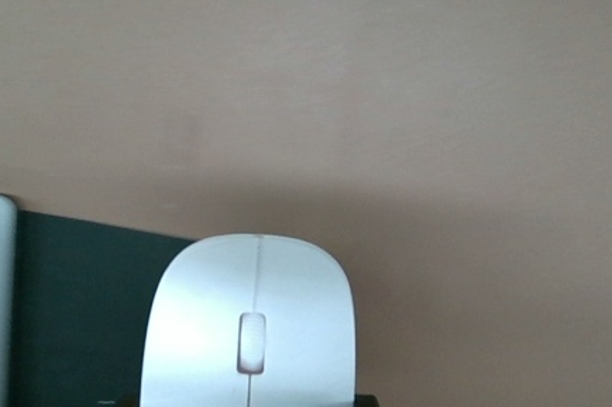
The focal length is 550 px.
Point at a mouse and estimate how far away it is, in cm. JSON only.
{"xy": [246, 399], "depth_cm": 14.5}
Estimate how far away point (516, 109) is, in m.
0.297
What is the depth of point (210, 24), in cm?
30.3
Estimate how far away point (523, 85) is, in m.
0.295
